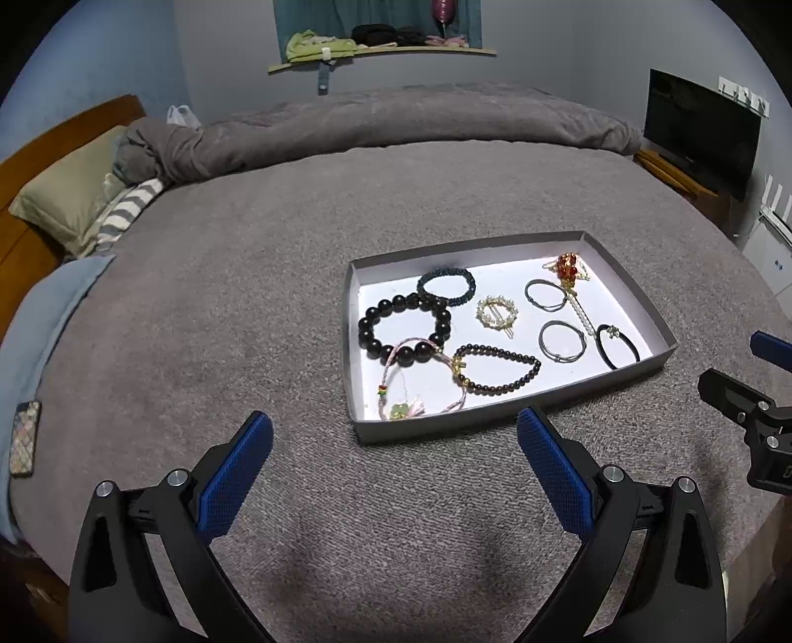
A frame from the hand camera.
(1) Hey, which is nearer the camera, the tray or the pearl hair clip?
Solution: the tray
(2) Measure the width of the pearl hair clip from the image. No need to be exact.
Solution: 39 millimetres
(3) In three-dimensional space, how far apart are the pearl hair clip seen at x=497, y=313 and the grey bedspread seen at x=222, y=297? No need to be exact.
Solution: 324 millimetres
